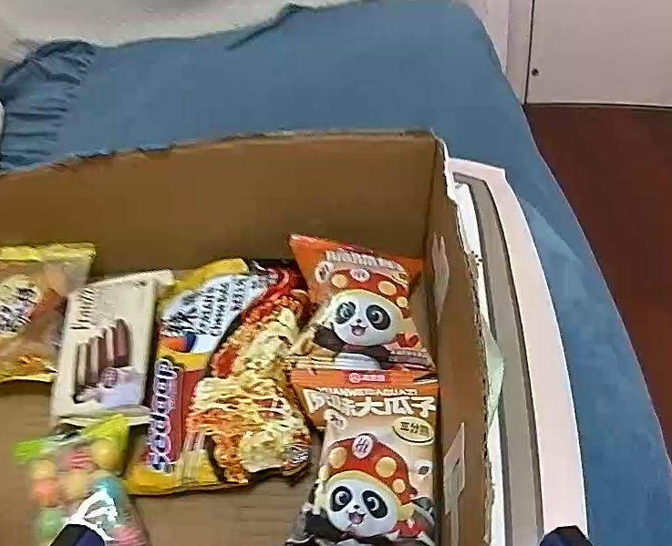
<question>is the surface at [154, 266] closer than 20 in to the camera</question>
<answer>Yes</answer>
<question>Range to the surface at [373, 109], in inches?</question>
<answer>About 39.8 in.</answer>
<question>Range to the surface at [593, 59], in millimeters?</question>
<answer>Close to 1561 mm.</answer>
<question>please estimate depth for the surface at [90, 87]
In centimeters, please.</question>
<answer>About 117.5 cm.</answer>
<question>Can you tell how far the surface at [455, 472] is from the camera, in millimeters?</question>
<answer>Around 228 mm.</answer>
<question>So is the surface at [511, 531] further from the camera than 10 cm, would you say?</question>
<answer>Yes</answer>
